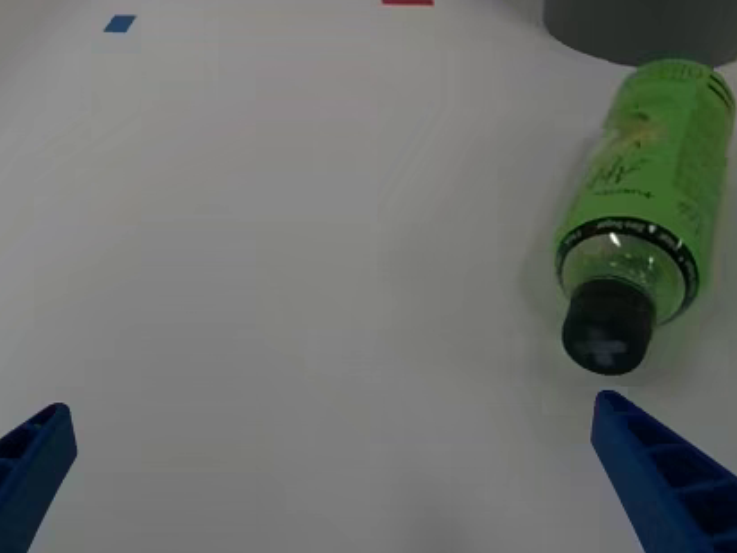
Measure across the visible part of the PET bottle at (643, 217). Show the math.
Physical size: about 5.7 cm
Opposite edges: (571, 204), (714, 231)
Size in pixels = sqrt((714 - 571)^2 + (231 - 204)^2) = 146 px
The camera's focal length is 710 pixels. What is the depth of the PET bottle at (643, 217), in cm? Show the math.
Depth = focal length * physical size / size in pixels = 710 * 5.7 / 146 = 27.7 cm
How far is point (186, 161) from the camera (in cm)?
40.9
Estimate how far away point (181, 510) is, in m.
0.24
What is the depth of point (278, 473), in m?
0.25
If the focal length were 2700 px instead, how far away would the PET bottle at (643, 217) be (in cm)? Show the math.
Depth = focal length * physical size / size in pixels = 2700 * 5.7 / 146 = 105.4 cm
